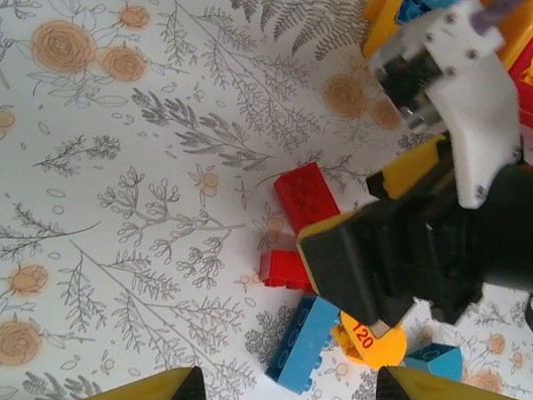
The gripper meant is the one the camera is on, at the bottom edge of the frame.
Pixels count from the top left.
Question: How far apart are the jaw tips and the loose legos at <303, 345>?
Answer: About 17.1cm.

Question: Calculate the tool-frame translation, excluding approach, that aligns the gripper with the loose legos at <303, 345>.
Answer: Right by 1.1cm, down by 10.4cm.

